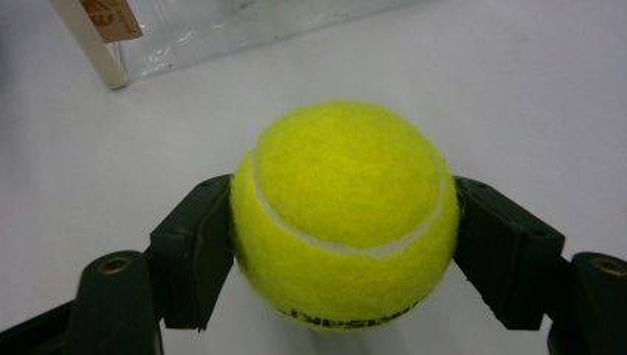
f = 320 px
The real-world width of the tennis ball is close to 47 millimeters.
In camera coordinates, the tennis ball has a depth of 56 millimeters.
